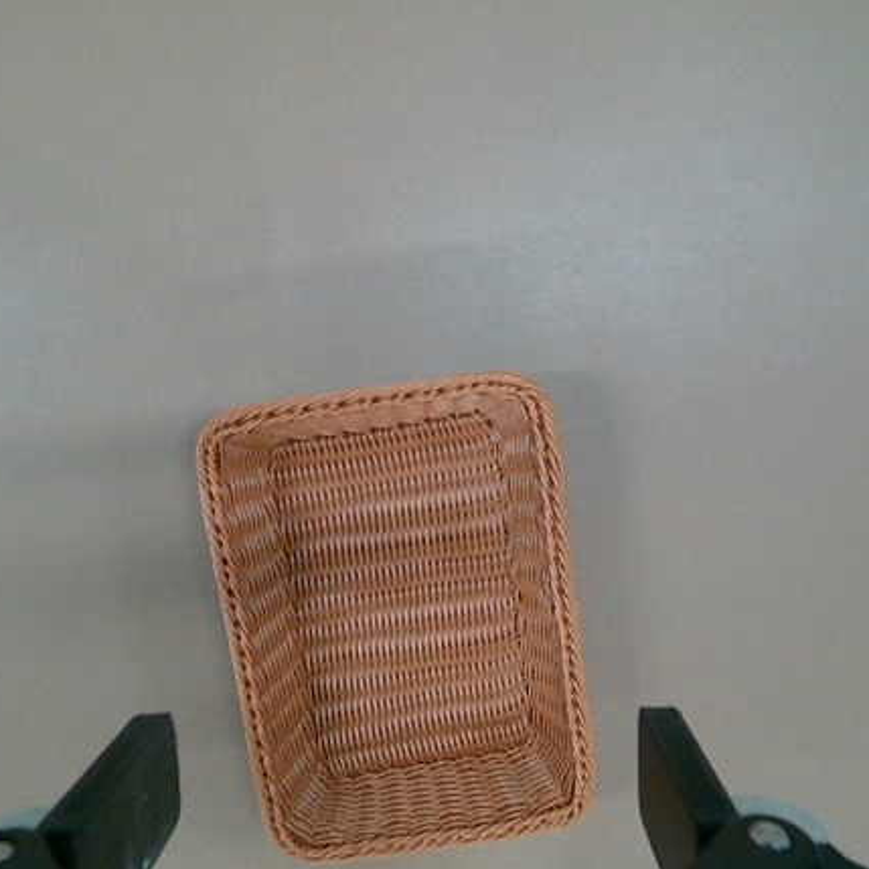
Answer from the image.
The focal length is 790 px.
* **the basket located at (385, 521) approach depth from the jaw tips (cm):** 42.2
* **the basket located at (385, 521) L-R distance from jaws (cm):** left: 4.1
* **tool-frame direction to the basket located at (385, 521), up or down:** down
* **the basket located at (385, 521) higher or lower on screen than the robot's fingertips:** higher
